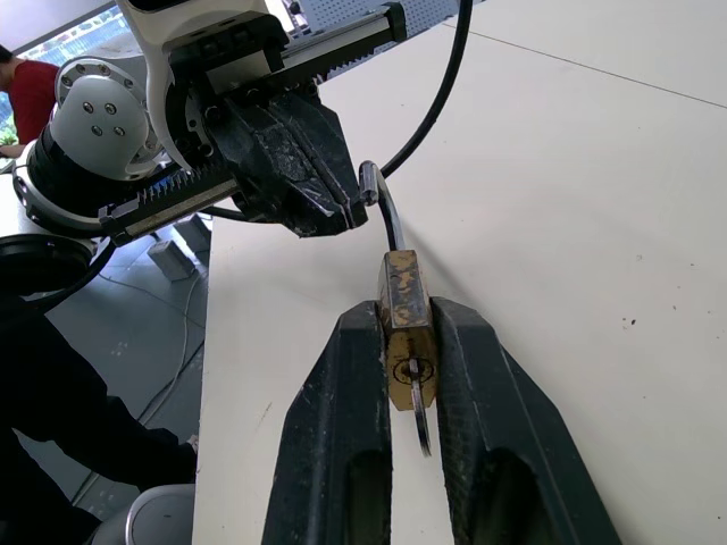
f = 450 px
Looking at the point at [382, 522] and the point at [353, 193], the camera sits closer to the point at [382, 522].
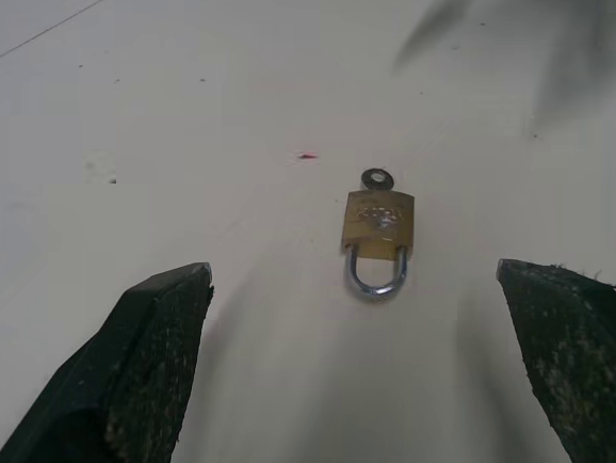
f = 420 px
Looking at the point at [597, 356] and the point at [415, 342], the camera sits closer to the point at [597, 356].
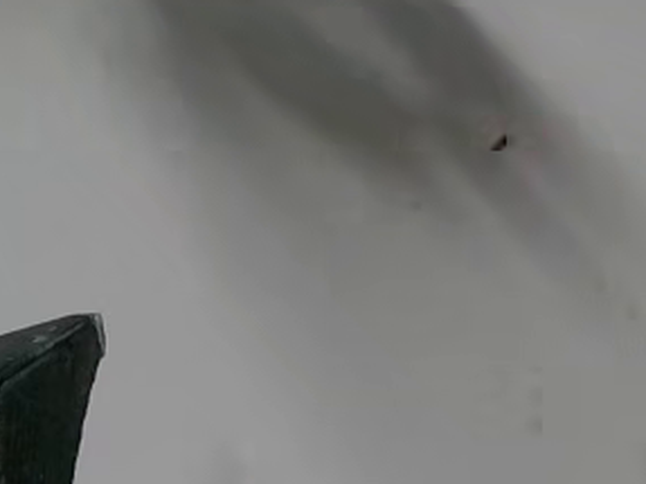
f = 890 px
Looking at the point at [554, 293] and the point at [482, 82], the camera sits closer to the point at [554, 293].
